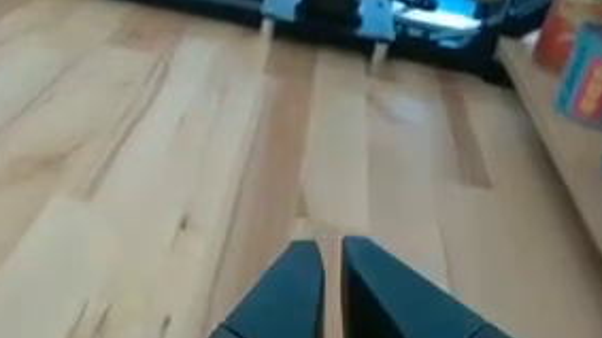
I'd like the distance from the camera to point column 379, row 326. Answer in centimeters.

8.3 cm

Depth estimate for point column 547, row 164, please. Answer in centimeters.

53.2 cm

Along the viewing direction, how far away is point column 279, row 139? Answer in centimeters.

48.1 cm

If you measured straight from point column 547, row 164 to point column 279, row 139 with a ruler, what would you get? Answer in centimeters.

20.9 cm

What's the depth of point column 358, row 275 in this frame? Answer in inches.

3.6 in

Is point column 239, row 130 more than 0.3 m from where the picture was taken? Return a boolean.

True

